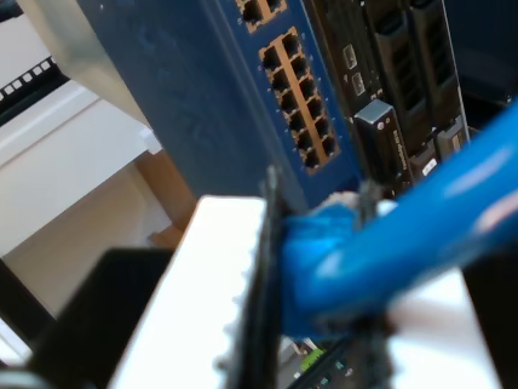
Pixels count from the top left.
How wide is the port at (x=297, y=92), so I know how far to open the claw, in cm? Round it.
2

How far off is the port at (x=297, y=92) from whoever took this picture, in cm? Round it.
41

